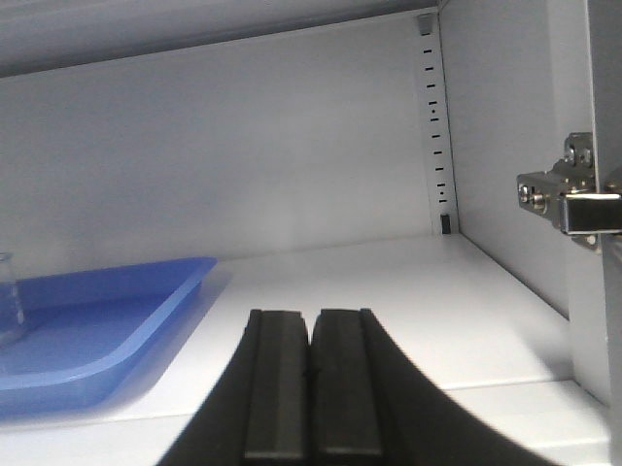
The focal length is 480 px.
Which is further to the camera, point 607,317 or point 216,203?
point 216,203

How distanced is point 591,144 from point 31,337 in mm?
453

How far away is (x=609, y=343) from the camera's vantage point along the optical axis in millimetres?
217

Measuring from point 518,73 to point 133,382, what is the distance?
0.346 metres

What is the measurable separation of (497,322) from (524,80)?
173 millimetres

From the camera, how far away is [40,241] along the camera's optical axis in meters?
0.630

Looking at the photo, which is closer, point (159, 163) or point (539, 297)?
point (539, 297)

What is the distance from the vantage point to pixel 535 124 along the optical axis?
33.2 cm

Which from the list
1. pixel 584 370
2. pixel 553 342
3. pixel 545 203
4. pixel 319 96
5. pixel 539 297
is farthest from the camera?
pixel 319 96

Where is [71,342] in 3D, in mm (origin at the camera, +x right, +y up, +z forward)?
(-203, -107, 415)

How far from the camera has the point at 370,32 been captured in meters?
0.558

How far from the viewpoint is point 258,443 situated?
2.74 inches

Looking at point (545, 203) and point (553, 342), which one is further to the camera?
point (553, 342)

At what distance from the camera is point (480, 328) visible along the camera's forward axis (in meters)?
0.332

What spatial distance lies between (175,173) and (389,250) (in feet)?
0.921

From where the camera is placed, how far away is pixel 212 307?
450 mm

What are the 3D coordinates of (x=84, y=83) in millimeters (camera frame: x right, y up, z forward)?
(-272, 163, 587)

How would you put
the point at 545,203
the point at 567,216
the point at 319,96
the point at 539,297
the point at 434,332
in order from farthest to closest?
1. the point at 319,96
2. the point at 539,297
3. the point at 434,332
4. the point at 545,203
5. the point at 567,216

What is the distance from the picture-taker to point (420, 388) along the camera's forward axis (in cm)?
8.0

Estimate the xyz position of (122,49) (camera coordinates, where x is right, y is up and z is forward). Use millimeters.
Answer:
(-204, 186, 532)

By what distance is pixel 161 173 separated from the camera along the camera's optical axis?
603 millimetres

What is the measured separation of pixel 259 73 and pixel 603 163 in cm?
44.2

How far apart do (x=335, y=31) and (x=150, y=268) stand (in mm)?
338
